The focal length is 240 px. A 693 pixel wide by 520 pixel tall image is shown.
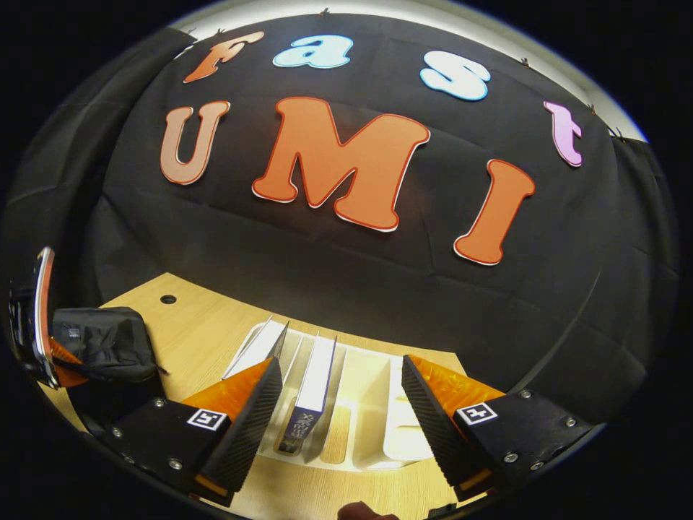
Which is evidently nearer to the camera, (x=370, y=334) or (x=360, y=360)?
(x=360, y=360)

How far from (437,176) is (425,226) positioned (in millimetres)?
129

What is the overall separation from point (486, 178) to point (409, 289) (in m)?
0.362

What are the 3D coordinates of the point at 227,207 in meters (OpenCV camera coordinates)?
(-0.309, -0.158, 0.530)

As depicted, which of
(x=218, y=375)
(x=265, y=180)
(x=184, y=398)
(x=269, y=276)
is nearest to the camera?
(x=184, y=398)

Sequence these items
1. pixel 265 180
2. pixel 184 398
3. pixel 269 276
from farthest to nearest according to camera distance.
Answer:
pixel 269 276, pixel 265 180, pixel 184 398

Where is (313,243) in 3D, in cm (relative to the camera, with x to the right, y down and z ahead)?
(-7.8, -4.4, 54.2)

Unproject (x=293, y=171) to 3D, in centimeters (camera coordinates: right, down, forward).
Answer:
(-11.5, -22.3, 46.7)

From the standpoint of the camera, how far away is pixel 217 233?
56.7 cm

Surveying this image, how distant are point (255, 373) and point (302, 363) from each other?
0.974 feet

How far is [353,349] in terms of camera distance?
1.171ft

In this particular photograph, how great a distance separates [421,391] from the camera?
9.8 cm

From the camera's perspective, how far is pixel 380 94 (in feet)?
1.239

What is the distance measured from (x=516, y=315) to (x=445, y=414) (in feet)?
2.278

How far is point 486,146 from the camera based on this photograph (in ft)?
1.282

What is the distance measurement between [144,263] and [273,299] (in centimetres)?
61.6

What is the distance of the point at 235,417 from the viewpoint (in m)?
0.066

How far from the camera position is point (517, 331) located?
0.573 meters

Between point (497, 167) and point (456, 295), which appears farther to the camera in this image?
point (456, 295)

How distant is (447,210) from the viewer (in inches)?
18.32

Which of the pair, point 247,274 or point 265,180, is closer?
point 265,180

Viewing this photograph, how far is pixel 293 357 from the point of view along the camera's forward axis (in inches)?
13.36

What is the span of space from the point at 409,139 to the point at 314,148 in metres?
0.204
